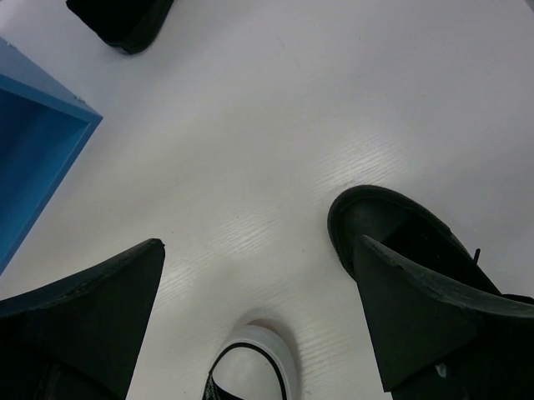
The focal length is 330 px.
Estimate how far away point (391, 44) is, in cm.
31.7
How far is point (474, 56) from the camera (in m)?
0.302
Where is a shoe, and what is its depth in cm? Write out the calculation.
Position in the image: (254, 367)
Opposite edges: (214, 362), (294, 362)
Size in the image = 294 - 214 = 80 px
Real size ≈ 7.3 cm
Depth = focal length × real size / size in the image = 330 × 7.3 / 80 = 30.1 cm
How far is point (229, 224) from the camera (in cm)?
34.0
